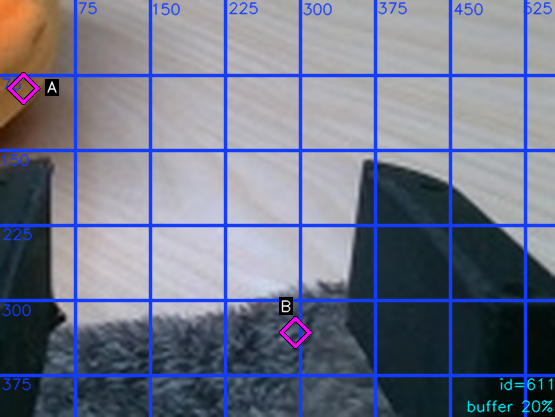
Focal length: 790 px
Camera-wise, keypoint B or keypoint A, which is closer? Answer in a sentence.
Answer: Pretty sure it's keypoint B.
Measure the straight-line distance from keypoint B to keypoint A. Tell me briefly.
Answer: Around 10.3 centimetres.
